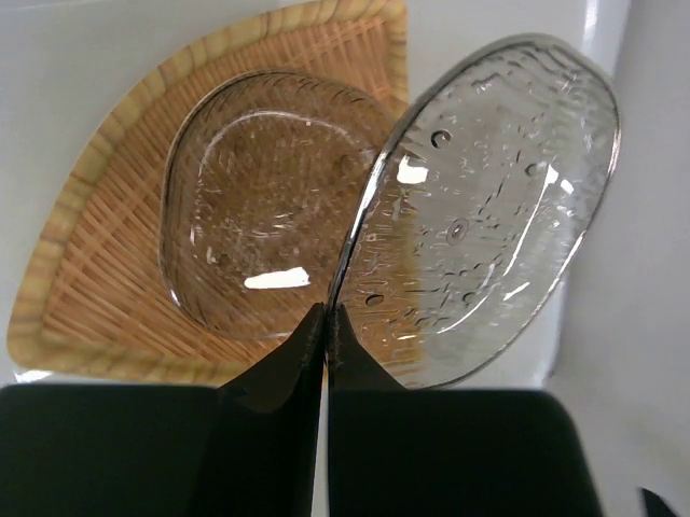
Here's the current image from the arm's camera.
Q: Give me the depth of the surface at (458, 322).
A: 7.3 in.
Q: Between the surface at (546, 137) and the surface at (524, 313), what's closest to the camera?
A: The surface at (546, 137).
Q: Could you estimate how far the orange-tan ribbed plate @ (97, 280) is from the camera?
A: 7.1 in.
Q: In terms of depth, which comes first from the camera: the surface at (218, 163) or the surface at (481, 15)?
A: The surface at (218, 163).
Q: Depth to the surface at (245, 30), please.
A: 6.9 in.
